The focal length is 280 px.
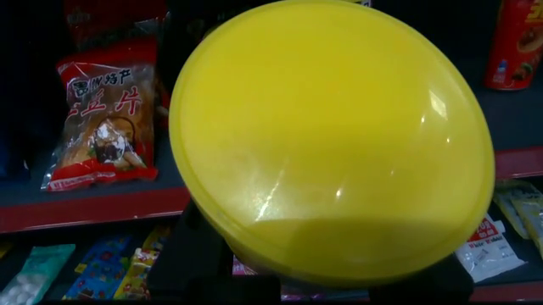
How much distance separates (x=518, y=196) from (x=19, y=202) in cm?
112.8

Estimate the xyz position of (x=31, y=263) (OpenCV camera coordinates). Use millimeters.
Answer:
(-724, 314, 816)

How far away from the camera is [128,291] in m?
0.715

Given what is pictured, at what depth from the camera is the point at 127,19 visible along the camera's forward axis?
523mm

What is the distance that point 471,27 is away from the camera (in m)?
0.559

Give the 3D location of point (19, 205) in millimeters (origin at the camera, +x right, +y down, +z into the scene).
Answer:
(-384, 71, 411)

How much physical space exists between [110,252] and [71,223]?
1.641 ft

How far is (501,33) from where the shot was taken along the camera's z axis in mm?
450

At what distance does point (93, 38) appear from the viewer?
0.529m

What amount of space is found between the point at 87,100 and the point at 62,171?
0.124 metres

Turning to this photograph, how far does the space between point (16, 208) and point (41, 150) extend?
18.4cm

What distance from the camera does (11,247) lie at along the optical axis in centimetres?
86.5

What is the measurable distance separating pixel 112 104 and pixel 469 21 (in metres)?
0.696

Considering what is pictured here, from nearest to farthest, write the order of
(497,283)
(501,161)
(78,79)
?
(501,161), (78,79), (497,283)

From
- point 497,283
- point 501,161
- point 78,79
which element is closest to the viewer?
point 501,161

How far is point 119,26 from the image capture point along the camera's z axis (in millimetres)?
525

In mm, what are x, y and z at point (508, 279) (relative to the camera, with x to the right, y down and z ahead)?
(535, 274, 622)

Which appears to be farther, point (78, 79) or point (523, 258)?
point (523, 258)

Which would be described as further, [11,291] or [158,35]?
[11,291]

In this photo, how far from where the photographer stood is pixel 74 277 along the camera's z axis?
787 millimetres

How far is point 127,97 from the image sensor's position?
0.444 meters

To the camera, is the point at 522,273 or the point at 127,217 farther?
the point at 522,273

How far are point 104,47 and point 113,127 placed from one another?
0.616ft
